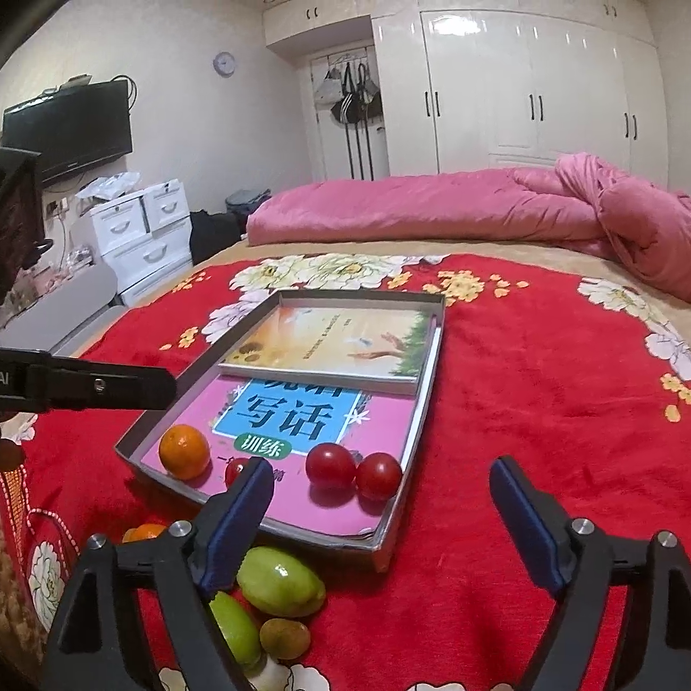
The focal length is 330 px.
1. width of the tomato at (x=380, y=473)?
27 mm
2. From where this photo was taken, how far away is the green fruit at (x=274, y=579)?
133 mm
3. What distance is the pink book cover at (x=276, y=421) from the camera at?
255 mm
